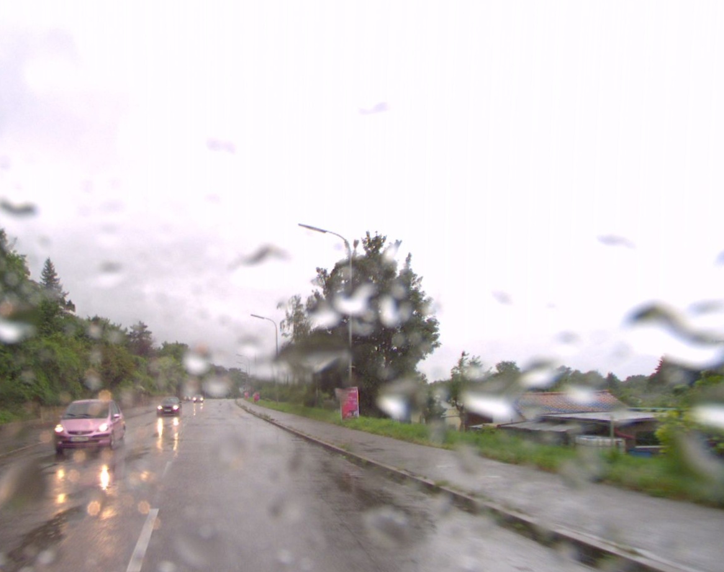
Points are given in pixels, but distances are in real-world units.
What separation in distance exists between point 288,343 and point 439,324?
36677 mm

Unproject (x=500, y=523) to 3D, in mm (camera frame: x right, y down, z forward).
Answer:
(1638, 2870, 7706)

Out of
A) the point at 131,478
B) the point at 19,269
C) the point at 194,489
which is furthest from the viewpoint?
the point at 19,269

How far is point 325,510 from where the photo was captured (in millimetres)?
7731

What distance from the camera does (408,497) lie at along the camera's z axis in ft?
30.2

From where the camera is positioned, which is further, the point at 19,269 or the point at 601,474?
the point at 19,269

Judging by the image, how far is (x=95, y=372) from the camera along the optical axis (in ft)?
126

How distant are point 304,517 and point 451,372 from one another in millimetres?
32474

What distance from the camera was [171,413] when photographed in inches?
1667

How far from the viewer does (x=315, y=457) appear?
1465cm

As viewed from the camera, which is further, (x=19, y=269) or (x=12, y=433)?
(x=19, y=269)

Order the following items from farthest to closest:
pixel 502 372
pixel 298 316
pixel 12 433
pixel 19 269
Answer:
pixel 298 316
pixel 502 372
pixel 19 269
pixel 12 433

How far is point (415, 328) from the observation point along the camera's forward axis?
4260 centimetres

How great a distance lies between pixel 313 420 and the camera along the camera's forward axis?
30828mm

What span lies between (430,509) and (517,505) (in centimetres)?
104

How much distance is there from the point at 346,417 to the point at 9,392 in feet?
50.3

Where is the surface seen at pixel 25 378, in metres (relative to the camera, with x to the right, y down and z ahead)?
(-15.15, 3.89, 24.52)

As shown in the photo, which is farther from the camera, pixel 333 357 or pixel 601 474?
pixel 333 357

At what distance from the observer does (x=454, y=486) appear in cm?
948

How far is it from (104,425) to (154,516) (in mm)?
10389

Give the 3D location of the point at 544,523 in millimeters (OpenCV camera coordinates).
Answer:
(1961, 2622, 7142)

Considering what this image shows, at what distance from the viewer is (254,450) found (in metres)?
16.4

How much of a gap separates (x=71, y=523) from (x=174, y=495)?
2.32 metres
